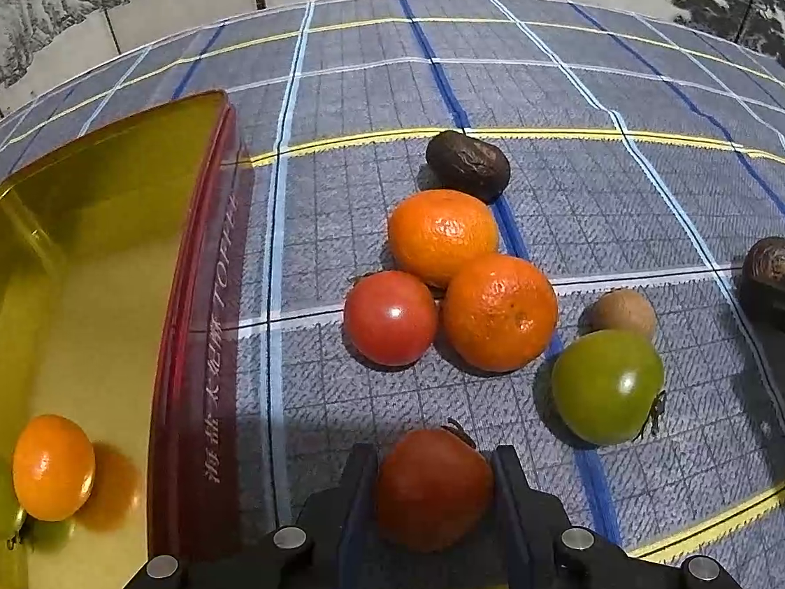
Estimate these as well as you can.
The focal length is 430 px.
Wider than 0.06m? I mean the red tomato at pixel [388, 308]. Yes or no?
no
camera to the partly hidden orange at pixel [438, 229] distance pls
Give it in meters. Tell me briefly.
The distance between the lens and the partly hidden orange at pixel [438, 229] is 0.141m.
